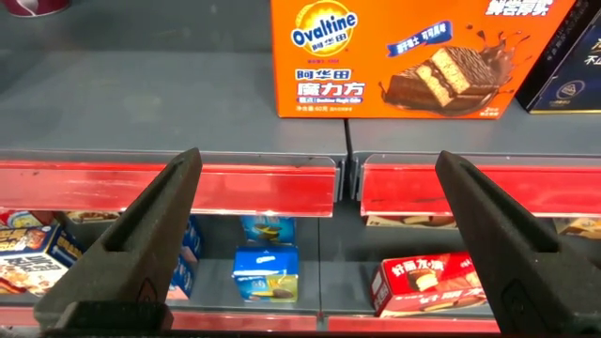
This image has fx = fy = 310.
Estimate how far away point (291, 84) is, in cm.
21.5
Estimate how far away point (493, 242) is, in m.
0.088
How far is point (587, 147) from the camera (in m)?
0.217
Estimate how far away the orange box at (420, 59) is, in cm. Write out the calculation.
Physical size: about 17.0 cm
Edges: (274, 59), (536, 59)
Size in the image = 536 - 274 = 262 px
Depth = focal length * physical size / size in the image = 310 * 17.0 / 262 = 20.1 cm
